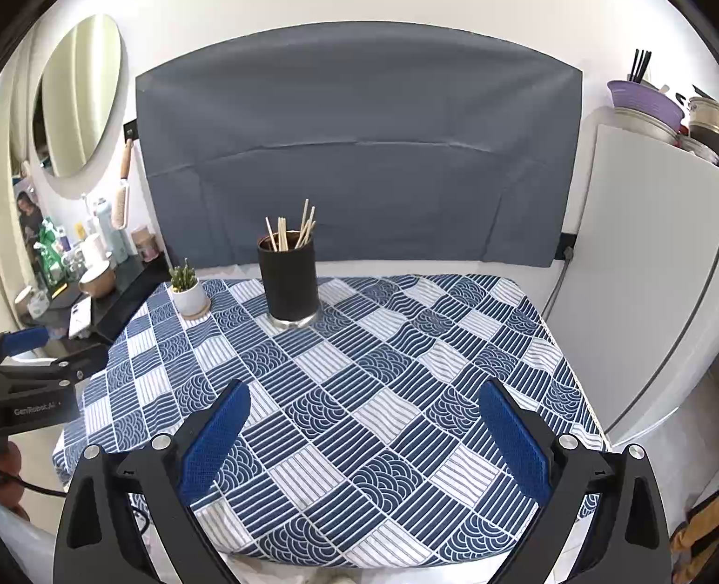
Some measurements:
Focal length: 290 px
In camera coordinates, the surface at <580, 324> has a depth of 658 millimeters.
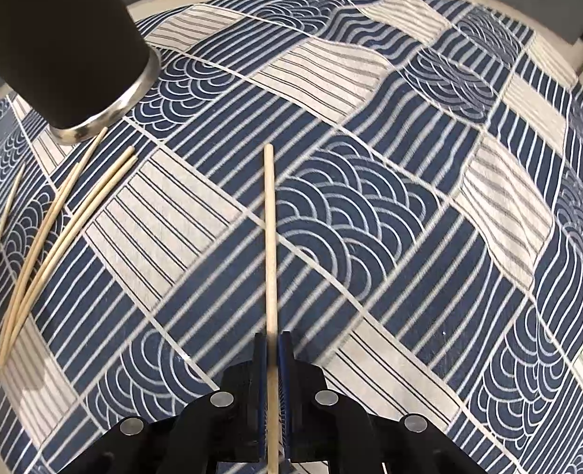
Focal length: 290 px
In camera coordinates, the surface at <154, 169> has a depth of 157 millimeters.
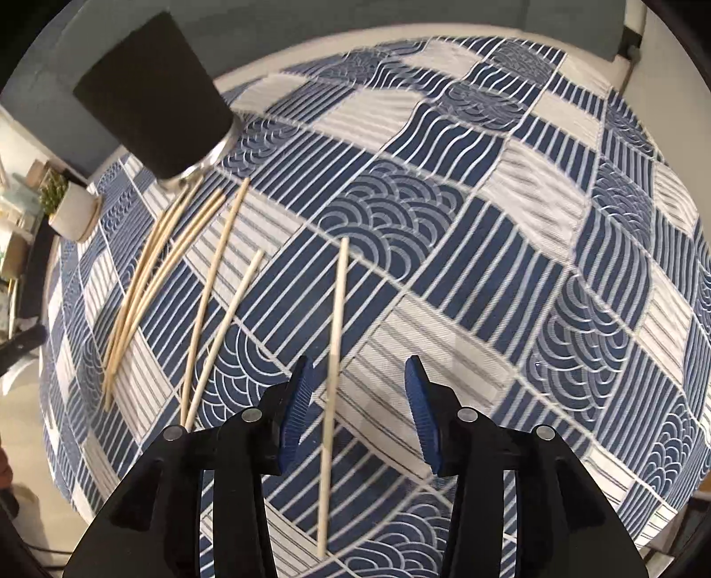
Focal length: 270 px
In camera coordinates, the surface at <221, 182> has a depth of 202 millimeters.
